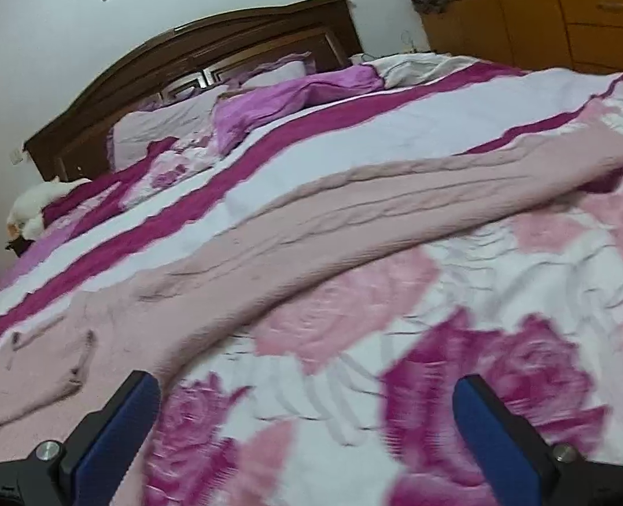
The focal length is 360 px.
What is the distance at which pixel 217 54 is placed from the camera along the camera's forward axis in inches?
67.07

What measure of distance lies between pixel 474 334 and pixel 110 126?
2078 millimetres

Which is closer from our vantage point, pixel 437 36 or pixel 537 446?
pixel 537 446

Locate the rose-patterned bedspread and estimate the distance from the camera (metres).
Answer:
(580, 341), 0.099 metres

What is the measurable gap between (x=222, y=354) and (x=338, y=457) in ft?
0.39

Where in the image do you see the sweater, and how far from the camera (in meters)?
[378,220], 0.223 meters

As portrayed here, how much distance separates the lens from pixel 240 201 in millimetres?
392

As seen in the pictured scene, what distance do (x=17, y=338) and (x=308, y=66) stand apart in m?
1.77

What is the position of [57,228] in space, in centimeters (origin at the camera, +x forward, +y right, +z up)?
(119.9, -105.4, 11.7)

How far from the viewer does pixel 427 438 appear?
0.10m

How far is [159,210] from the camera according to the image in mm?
611

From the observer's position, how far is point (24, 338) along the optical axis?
1.244 feet

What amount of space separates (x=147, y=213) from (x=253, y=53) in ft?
4.85

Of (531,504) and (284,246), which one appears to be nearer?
(531,504)

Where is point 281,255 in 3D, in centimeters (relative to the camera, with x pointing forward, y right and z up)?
(24.4, -2.0, -0.2)

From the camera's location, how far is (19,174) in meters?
1.68

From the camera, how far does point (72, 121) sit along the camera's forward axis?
64.10 inches

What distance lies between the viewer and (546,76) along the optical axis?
0.38 meters

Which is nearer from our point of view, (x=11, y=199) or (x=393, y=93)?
(x=393, y=93)

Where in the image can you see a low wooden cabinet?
[580, 23]
